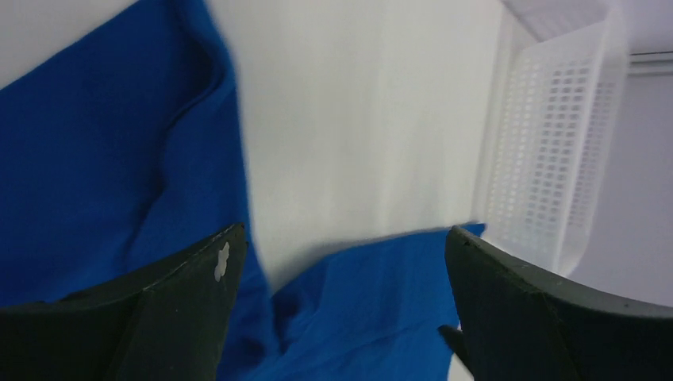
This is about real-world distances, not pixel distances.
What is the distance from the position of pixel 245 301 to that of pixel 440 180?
249 millimetres

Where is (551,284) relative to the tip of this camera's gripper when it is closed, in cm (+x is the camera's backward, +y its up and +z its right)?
(6.5, -0.4, 5.2)

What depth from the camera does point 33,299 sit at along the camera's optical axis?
5.51 inches

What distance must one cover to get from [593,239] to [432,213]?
442mm

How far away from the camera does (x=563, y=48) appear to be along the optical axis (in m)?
0.415

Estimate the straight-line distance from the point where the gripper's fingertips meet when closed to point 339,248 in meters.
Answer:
0.129

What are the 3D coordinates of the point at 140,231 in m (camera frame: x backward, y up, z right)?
(-0.165, -0.020, -0.098)

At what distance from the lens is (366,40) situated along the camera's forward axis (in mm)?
254

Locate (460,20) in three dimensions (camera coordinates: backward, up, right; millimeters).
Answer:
(-347, 174, 121)

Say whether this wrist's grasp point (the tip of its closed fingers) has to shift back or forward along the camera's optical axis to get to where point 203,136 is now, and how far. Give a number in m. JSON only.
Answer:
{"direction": "forward", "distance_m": 0.030}

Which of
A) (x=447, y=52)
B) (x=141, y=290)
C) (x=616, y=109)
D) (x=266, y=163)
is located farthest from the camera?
(x=616, y=109)

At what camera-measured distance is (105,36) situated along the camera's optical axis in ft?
0.463

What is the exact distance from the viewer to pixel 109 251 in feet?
0.513

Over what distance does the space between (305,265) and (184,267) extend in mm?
159

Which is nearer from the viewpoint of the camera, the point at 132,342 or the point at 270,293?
the point at 132,342

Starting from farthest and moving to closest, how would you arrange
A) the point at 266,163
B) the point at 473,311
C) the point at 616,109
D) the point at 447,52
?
the point at 616,109
the point at 447,52
the point at 266,163
the point at 473,311

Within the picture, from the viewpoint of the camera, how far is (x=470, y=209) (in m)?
0.453

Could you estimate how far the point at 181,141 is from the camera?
0.561ft

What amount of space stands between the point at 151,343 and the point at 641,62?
0.763m

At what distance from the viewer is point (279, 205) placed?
0.225 metres

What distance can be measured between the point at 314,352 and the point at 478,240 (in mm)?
205

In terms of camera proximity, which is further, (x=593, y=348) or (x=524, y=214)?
(x=524, y=214)

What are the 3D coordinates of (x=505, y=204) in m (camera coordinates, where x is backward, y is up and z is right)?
(-0.480, -0.020, 0.230)

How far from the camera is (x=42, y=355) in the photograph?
54mm

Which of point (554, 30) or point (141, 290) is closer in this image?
point (141, 290)

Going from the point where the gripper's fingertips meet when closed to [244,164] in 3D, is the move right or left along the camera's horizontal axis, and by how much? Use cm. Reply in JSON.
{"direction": "left", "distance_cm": 5.7}

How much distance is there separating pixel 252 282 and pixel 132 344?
5.79 inches
